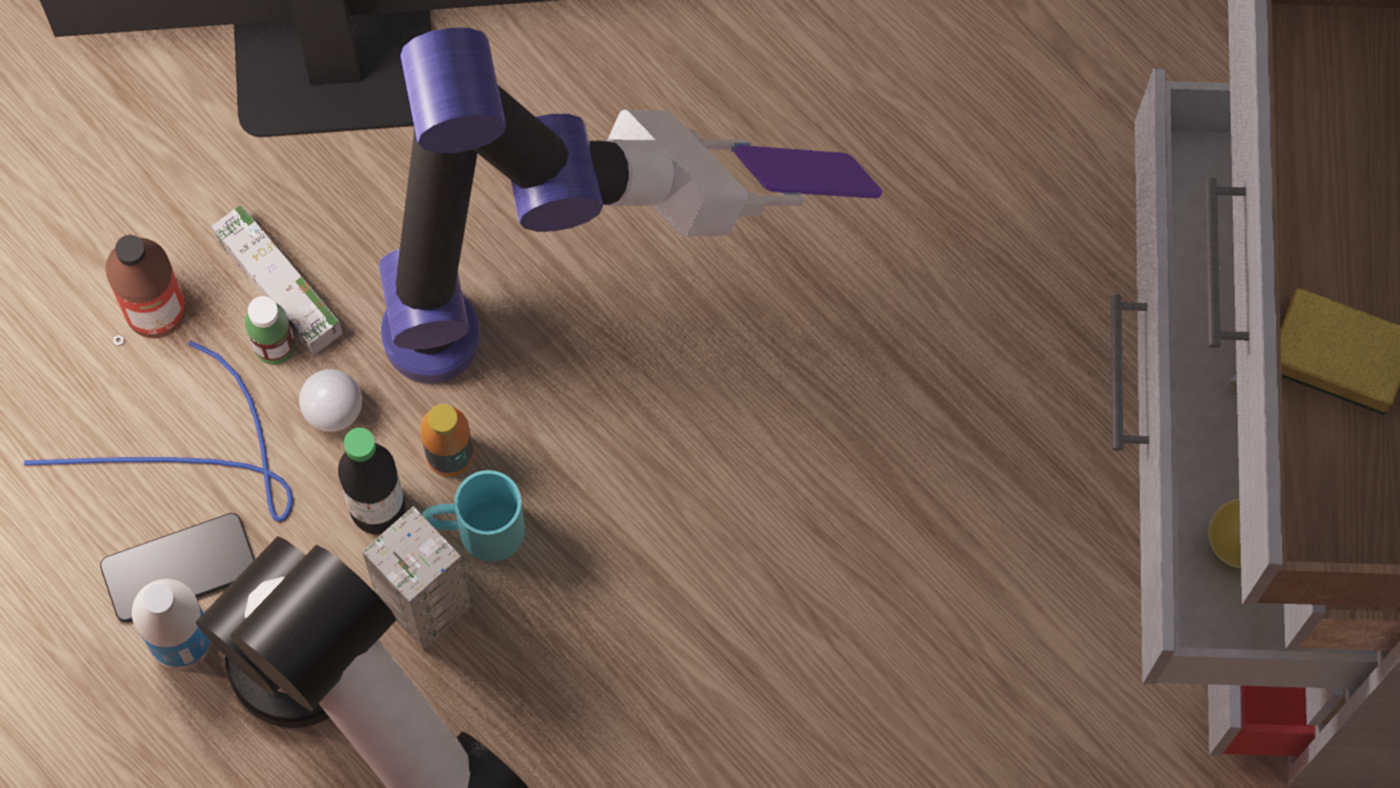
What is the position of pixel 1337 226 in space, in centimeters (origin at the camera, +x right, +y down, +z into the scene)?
(57.4, -15.1, 298.4)

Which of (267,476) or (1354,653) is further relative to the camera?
(267,476)

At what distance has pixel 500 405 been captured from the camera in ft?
11.743

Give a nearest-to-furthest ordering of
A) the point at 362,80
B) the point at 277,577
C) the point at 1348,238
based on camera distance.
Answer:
the point at 1348,238, the point at 277,577, the point at 362,80

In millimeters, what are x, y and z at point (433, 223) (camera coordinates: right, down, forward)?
(-259, -165, 3213)

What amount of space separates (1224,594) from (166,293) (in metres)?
1.155

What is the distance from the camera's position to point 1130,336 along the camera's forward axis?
3613mm

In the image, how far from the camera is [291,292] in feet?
11.728

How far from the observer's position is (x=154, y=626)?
11.018 feet

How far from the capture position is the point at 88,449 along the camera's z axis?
3.558 m

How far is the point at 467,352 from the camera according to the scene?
3.562 meters

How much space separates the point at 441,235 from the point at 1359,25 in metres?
0.901

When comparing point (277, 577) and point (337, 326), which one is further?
point (337, 326)

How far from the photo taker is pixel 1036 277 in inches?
143.06

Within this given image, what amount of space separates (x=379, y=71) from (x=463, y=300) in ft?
1.171

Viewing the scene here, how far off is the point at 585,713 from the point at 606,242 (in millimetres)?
529

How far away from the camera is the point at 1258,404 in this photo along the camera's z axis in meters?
2.822

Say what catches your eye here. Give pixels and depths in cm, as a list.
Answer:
- phone (808, 172): 337.1 cm
